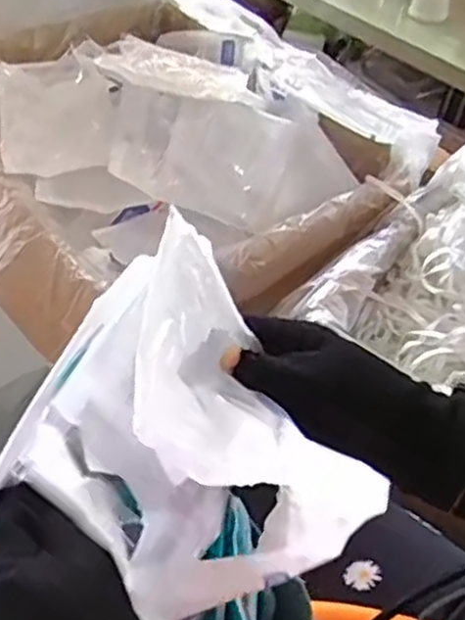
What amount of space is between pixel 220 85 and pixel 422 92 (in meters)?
0.718

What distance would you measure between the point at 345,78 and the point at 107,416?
76.6 centimetres

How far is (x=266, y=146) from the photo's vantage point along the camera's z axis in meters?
0.820

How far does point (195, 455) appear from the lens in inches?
12.26

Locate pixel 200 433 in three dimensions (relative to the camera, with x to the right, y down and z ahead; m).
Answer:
(-0.014, 0.052, 0.310)

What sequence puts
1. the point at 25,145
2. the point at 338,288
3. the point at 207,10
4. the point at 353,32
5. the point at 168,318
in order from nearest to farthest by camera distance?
the point at 168,318
the point at 338,288
the point at 25,145
the point at 207,10
the point at 353,32

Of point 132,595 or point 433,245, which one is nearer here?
point 132,595

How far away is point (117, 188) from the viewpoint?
0.774 m

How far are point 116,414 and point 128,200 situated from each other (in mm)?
481

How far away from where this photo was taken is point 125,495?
0.328 metres

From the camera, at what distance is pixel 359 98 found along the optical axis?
0.936m

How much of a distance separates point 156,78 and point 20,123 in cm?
16.0

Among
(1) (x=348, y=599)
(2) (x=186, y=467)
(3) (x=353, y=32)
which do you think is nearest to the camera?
(2) (x=186, y=467)

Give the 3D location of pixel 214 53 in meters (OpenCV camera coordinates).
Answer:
(-0.025, -0.347, 1.005)

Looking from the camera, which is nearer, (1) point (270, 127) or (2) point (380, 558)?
(2) point (380, 558)

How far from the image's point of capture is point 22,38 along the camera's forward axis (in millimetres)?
960

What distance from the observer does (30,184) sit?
0.760 metres

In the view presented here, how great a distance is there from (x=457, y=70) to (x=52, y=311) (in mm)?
919

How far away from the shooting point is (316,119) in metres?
0.837

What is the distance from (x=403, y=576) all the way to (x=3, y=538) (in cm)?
29.7

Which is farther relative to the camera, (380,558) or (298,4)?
(298,4)

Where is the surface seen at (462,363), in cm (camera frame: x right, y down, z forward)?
(20.8, 4.9, 68.8)

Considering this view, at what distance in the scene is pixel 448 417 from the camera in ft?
1.397
